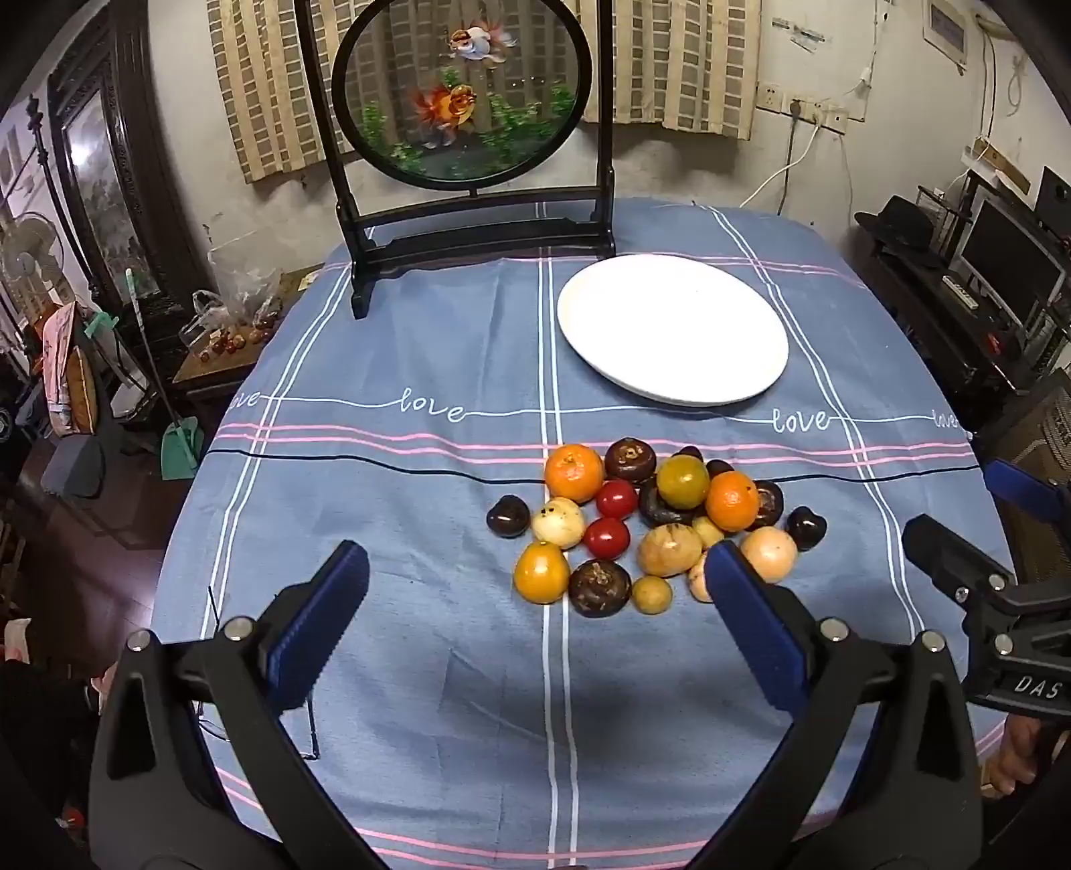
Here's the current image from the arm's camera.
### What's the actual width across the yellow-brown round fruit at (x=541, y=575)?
about 0.037 m

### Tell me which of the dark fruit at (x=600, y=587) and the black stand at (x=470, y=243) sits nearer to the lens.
the dark fruit

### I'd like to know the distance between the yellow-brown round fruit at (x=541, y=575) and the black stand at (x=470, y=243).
about 0.445 m

